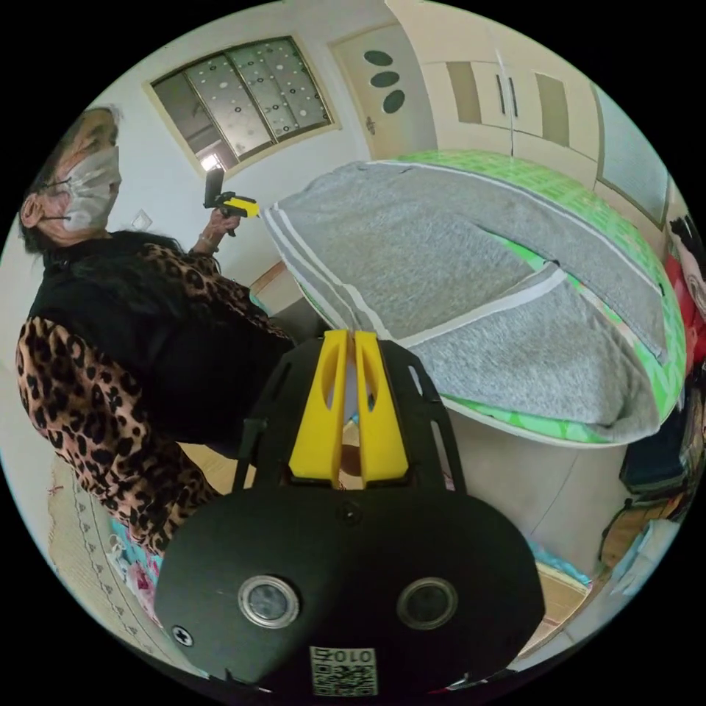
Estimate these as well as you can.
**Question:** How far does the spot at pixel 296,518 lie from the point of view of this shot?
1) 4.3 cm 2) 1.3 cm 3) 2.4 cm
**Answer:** 1) 4.3 cm

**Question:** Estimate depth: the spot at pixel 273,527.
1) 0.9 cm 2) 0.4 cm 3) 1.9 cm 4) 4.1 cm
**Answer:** 4) 4.1 cm

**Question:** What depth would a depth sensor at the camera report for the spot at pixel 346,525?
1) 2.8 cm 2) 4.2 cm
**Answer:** 2) 4.2 cm

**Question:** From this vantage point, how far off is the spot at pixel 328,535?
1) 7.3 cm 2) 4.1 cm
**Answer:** 2) 4.1 cm

